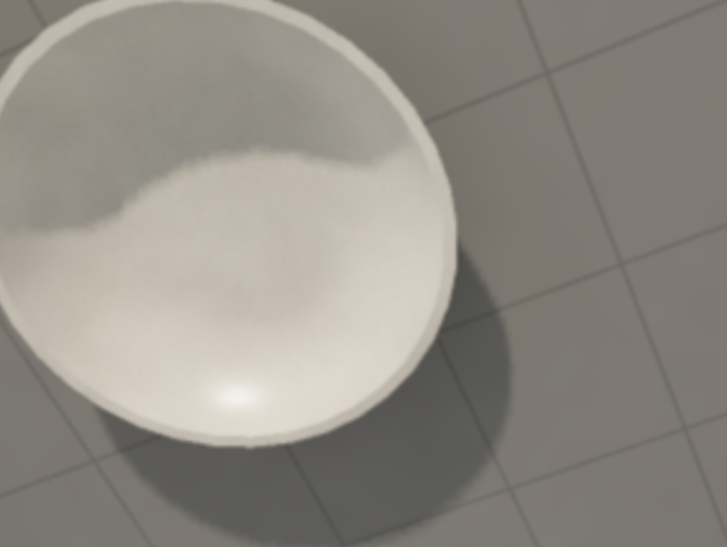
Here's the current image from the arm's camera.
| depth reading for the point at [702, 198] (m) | 0.254 |
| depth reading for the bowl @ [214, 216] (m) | 0.270 |
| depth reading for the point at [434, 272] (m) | 0.250 |
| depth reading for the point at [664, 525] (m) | 0.290 |
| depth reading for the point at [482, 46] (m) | 0.249 |
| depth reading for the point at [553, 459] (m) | 0.287 |
